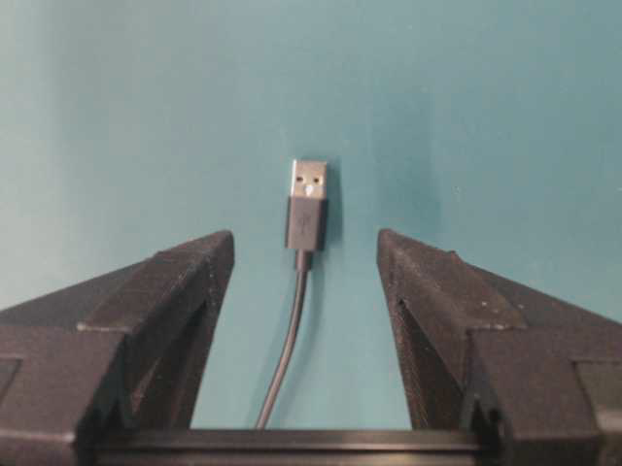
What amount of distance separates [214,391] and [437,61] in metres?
0.145

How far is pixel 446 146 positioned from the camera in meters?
0.220

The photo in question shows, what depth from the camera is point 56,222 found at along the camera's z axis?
236 mm

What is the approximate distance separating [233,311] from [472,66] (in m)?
0.121

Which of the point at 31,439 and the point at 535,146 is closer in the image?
the point at 31,439

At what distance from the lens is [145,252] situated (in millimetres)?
233

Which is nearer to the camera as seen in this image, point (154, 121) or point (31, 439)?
point (31, 439)

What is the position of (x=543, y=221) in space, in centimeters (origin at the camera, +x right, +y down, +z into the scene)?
(8.1, -0.7, 21.8)

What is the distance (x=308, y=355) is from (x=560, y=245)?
97mm

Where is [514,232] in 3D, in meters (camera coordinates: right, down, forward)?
(0.072, -0.003, 0.219)

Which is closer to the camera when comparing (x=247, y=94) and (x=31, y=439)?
(x=31, y=439)

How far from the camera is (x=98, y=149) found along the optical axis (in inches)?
9.12

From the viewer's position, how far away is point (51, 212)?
0.773 ft

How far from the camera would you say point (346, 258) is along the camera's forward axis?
22.7cm

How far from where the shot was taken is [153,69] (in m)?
0.228

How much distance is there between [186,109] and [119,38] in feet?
0.116

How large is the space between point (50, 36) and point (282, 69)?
86 millimetres

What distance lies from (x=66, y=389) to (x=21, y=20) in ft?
0.663

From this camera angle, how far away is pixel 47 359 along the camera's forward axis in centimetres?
7.6

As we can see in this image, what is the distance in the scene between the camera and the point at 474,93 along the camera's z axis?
21.8 centimetres

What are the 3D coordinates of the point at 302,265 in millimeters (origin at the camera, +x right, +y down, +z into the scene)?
(-2, 8, 224)
